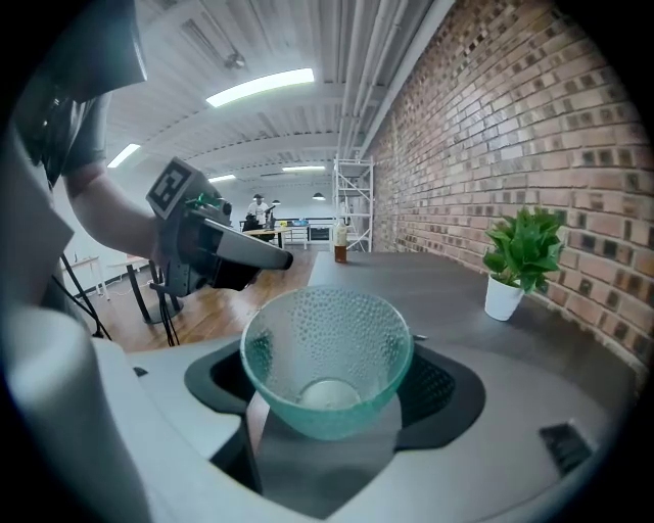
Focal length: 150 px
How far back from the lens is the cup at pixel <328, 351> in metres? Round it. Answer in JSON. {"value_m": 0.1}
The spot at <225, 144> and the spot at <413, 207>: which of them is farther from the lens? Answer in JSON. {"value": "spot at <225, 144>"}
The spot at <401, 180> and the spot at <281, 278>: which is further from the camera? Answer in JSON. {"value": "spot at <281, 278>"}
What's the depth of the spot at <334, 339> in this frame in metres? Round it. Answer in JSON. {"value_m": 0.1}
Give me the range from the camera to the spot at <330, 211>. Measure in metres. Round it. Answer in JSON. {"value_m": 4.8}
